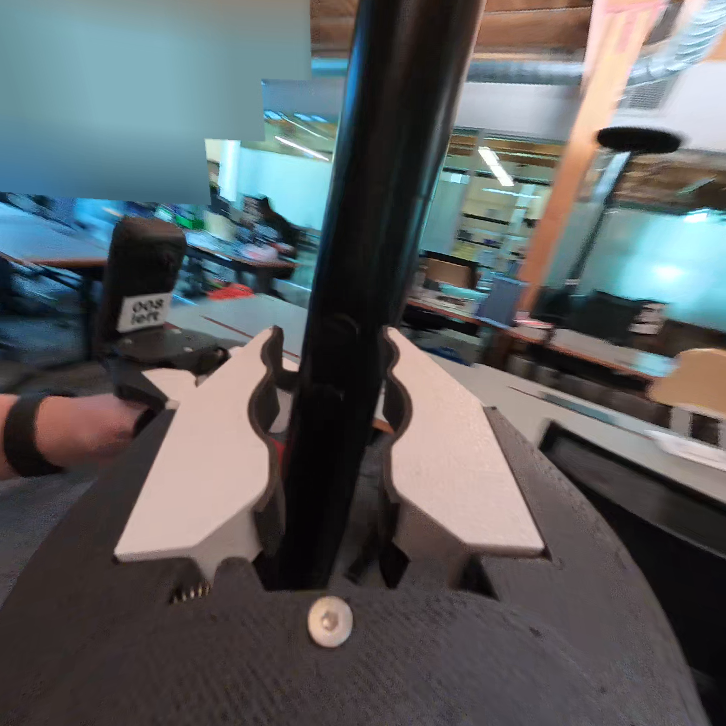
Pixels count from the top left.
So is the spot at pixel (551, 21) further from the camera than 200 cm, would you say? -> yes
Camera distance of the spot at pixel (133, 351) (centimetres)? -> 23.8 cm
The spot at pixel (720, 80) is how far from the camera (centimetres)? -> 347.8 cm
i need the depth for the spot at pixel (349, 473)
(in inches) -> 8.4 in
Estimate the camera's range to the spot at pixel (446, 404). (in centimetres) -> 9.6 cm
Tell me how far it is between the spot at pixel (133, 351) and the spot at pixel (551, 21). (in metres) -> 5.348 m
